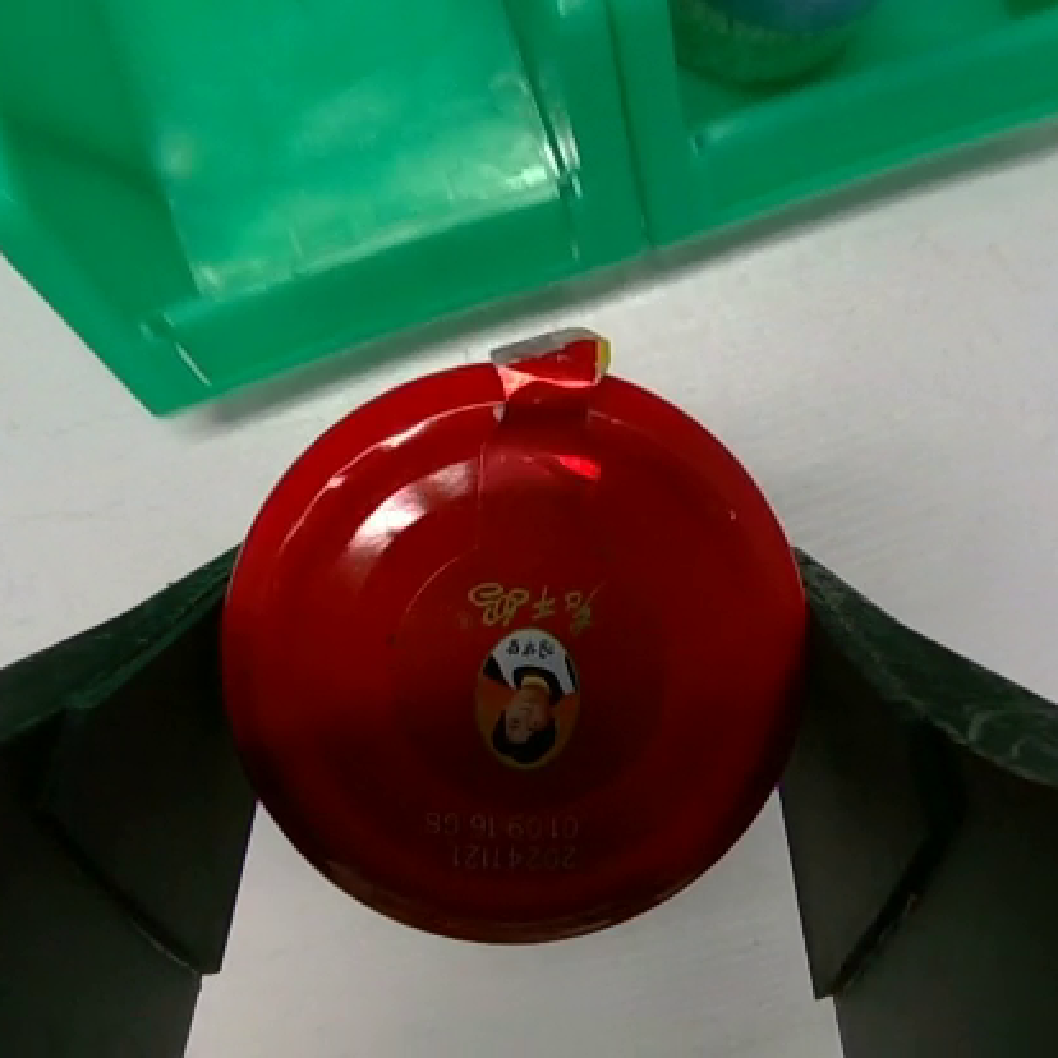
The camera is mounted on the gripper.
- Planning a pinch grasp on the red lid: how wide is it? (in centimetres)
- 6.5 cm
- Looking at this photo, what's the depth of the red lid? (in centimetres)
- 10.7 cm
